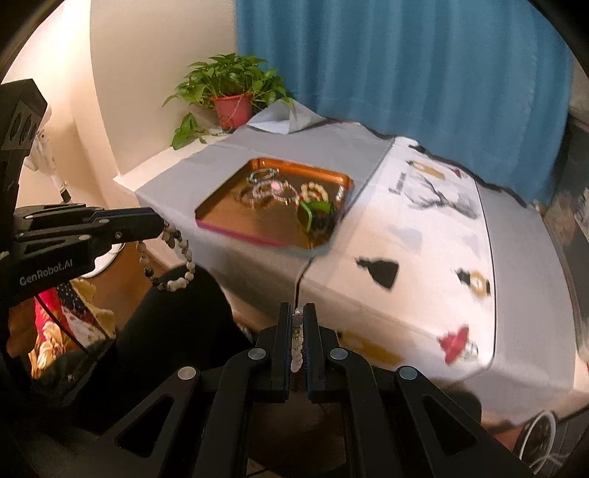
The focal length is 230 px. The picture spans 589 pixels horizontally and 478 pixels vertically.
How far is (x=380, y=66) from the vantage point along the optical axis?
52.4cm

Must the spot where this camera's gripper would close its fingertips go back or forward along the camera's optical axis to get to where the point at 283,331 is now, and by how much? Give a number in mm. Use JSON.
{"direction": "back", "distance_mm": 38}

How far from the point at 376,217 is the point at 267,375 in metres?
0.38

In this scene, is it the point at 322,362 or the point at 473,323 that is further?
the point at 473,323

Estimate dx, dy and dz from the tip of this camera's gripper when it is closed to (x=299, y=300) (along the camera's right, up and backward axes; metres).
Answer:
(0.005, -0.041, -0.207)

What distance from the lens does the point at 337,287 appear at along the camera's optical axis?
29.8cm

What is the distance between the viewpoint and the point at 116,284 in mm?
859

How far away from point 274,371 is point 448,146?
0.78m

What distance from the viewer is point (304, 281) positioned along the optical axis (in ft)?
1.01

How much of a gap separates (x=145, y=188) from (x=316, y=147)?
490mm

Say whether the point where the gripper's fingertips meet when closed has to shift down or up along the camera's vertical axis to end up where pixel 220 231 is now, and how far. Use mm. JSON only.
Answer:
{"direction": "up", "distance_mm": 66}

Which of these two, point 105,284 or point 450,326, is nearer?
point 450,326

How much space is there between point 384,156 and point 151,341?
705 mm

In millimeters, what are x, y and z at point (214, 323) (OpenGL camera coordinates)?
(-129, -119, -334)

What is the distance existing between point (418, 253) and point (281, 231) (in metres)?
0.23

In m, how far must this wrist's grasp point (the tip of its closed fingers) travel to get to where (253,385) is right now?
0.07

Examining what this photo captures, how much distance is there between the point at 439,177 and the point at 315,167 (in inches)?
14.76

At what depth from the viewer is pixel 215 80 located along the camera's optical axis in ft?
1.82

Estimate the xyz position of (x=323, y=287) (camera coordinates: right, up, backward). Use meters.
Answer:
(0.038, -0.052, -0.300)

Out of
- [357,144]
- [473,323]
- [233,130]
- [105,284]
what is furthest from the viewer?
[105,284]

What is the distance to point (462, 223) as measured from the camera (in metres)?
0.40

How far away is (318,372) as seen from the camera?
0.226 ft

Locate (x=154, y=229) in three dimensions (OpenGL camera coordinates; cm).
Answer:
(-10.1, 1.4, -14.1)

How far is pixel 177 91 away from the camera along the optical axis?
575 millimetres

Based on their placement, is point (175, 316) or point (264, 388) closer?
point (264, 388)

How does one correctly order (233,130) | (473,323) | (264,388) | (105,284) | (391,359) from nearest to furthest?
(264,388) < (473,323) < (391,359) < (233,130) < (105,284)

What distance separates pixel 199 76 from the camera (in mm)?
523
